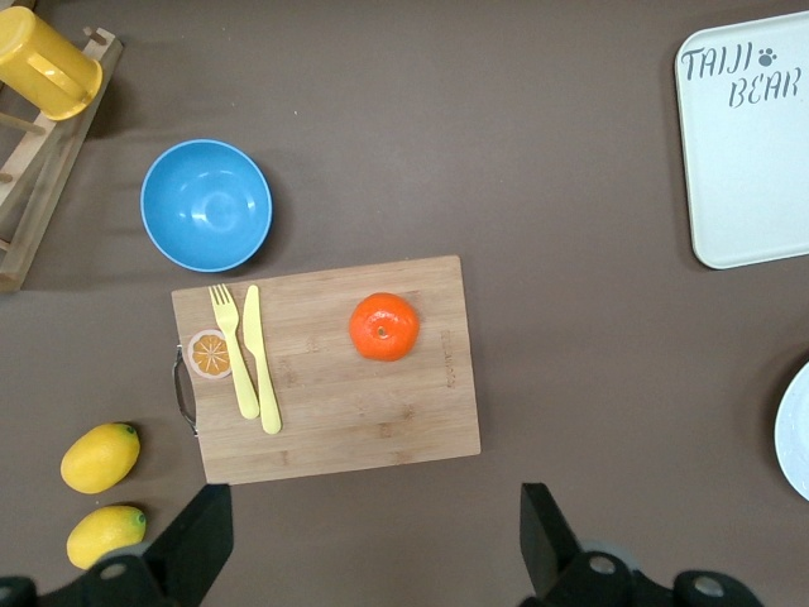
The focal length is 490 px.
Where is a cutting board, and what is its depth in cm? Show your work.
Location: (355, 411)
Opposite edges: (193, 388), (469, 354)
Apparent size = √((469 - 193)² + (388 - 354)²) = 278 px
Actual size ≈ 32.2 cm
Depth = focal length · actual size / apparent size = 490 · 32.2 / 278 = 56.8 cm
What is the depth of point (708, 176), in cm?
56.0
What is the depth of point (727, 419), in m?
0.60
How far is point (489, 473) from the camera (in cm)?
60.0
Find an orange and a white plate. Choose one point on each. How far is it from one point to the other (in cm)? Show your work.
Orange: pixel (383, 325), depth ≈ 50.3 cm
White plate: pixel (742, 75), depth ≈ 54.8 cm
Difference in the image plane ≈ 49.0 cm
Depth difference = 54.8 - 50.3 = 4.5 cm
Distance = √(difference in the image plane² + depth difference²) = √(49.0² + 4.5²) = 49.2 cm
